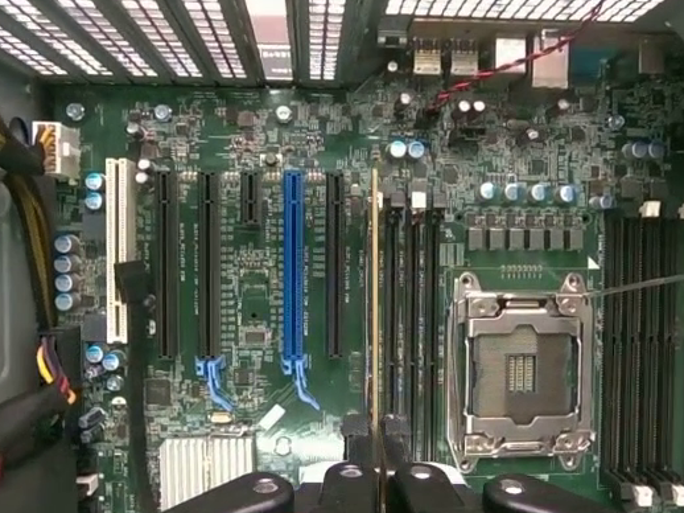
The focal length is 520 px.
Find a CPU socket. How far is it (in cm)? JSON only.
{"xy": [519, 368], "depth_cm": 26.4}
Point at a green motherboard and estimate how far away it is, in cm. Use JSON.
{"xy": [501, 184], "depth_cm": 26.3}
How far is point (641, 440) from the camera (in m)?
0.268
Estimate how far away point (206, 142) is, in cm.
25.4
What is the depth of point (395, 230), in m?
0.257
